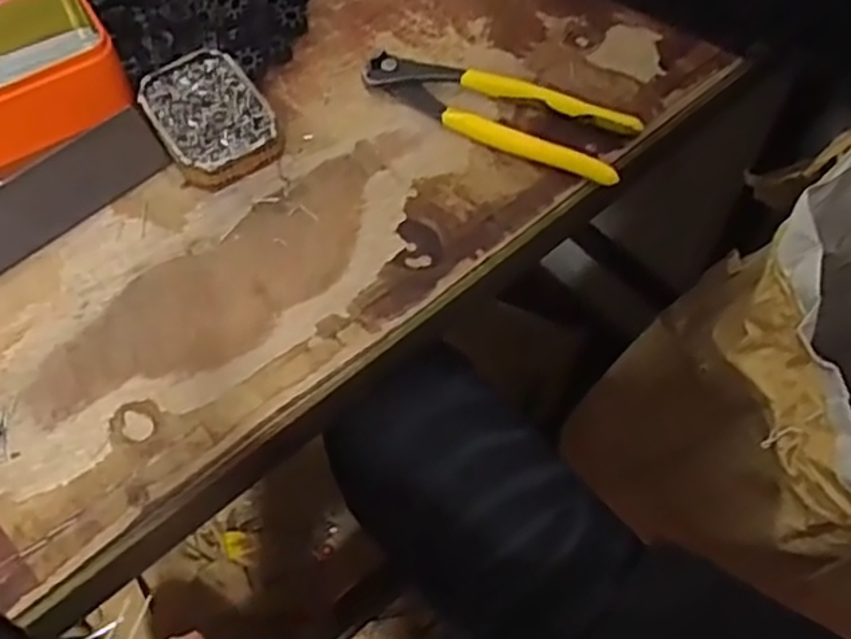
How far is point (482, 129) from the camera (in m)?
0.474
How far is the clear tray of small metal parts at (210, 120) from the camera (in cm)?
48.3
